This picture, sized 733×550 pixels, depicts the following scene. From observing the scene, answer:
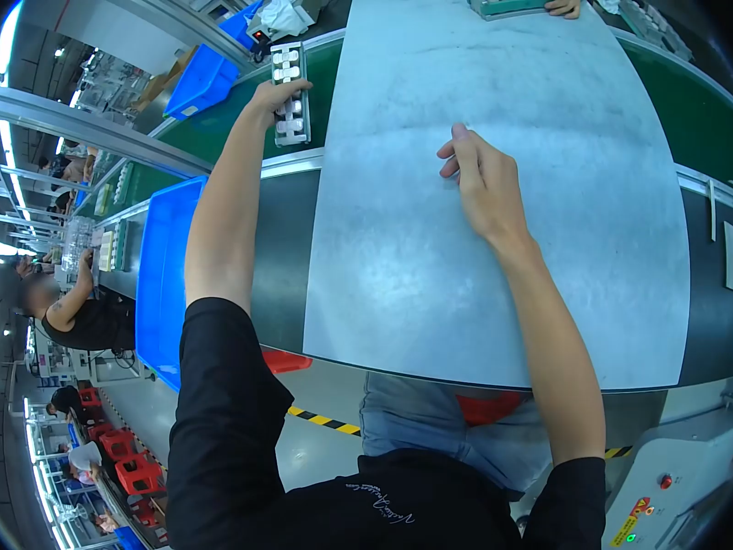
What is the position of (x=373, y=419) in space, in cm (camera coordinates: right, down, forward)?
(1.7, 28.6, 50.6)

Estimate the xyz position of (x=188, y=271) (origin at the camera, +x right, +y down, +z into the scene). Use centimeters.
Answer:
(-16.7, -0.4, 22.7)

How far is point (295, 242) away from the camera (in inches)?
17.48

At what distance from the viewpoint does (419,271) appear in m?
0.330

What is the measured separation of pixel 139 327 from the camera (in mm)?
537

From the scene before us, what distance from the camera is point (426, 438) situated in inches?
17.58

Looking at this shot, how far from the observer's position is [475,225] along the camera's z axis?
0.255 m

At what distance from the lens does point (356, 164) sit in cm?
37.3

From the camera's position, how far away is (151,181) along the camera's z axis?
1.081m

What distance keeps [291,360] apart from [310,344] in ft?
3.202

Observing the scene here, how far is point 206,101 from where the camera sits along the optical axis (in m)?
0.581

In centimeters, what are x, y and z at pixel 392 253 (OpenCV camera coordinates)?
(3.2, -2.7, 34.4)

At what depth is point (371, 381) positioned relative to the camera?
54.0cm

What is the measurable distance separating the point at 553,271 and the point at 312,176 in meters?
0.390

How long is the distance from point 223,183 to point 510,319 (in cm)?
34.6

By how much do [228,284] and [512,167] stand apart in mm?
296

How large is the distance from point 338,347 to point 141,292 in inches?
22.03

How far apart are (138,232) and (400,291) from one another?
1020 millimetres
